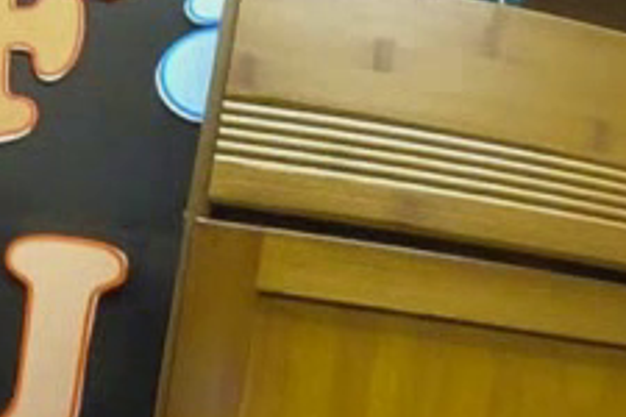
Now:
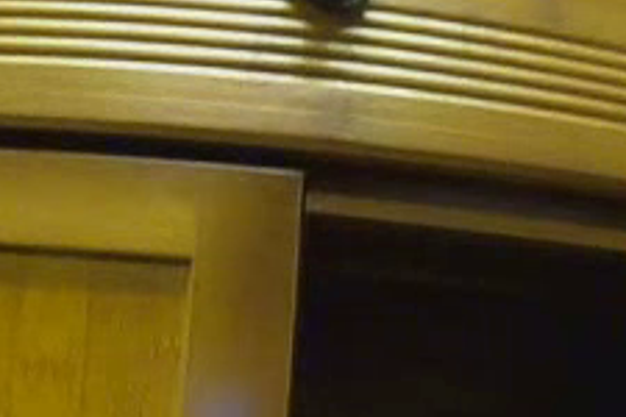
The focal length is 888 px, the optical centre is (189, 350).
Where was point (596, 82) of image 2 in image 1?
out of view
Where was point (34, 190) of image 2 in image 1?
[578, 304]
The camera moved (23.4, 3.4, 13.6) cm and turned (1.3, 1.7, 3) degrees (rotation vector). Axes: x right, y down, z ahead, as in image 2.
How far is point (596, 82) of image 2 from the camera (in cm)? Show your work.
Same point in image 1: out of view, so can't triangulate
Depth by eye ~ 28.6 cm
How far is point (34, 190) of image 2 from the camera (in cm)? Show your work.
Same point in image 1: (578, 304)
Lens distortion: too large to triangulate
Depth by eye ~ 28.9 cm
